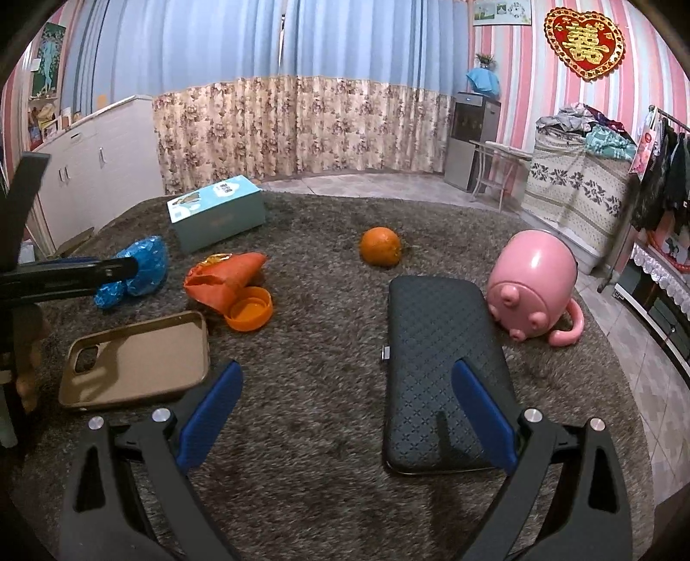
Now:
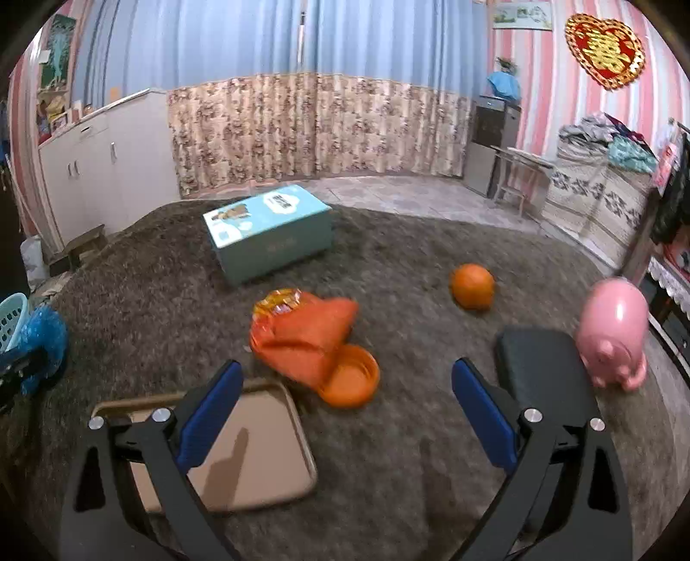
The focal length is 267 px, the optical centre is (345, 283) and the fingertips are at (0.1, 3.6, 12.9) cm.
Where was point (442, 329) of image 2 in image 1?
[342, 280]
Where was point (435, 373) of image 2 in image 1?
[325, 311]
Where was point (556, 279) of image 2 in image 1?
[482, 243]
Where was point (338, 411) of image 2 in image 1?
[238, 335]
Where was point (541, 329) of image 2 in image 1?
[440, 278]
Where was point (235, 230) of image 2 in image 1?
[187, 210]
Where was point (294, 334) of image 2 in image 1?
[209, 273]
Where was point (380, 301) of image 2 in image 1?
[293, 259]
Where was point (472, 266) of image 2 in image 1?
[379, 228]
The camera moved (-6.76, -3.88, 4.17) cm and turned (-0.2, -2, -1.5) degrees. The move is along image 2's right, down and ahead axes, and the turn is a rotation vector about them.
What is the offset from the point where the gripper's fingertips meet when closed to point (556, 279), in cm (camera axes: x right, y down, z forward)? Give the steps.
Same point in image 1: (482, 243)
Lens distortion: too large to triangulate
Estimated depth: about 23.1 cm
Right of the camera: about 23.9 cm
Down from the camera: about -0.5 cm
Offset = (right, down, depth) - fingertips = (23.9, -0.5, 23.1) - (0.1, 3.6, 12.9) = (23.8, -4.1, 10.2) cm
Between the fingers? no
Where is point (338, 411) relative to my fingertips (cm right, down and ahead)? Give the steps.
Same point in image 1: (238, 335)
Lens distortion: too large to triangulate
Estimated depth: about 13.9 cm
Right of the camera: about -0.4 cm
Down from the camera: about 7.3 cm
Offset = (right, down, depth) - fingertips = (-0.4, 7.3, 13.9) - (0.1, 3.6, 12.9) = (-0.5, 3.7, 1.0) cm
Between the fingers? no
